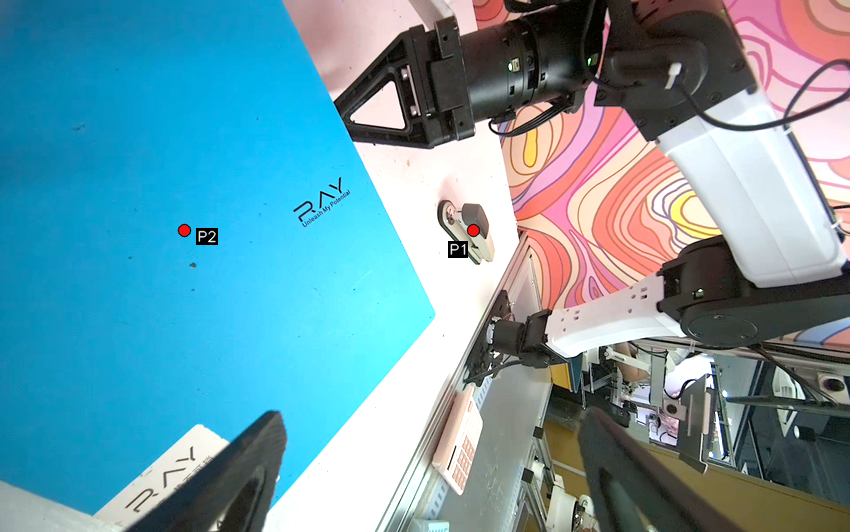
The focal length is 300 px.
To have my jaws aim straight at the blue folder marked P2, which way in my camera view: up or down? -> Up
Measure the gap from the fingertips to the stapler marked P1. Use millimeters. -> 393 mm
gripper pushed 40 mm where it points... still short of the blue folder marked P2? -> Yes
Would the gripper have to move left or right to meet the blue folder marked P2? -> Left
